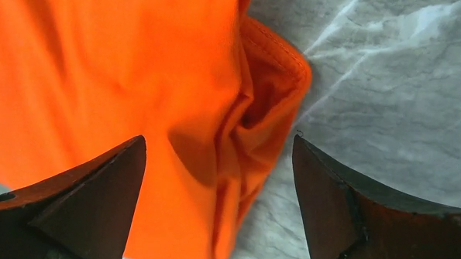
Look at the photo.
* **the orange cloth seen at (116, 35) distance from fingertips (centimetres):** 7.5
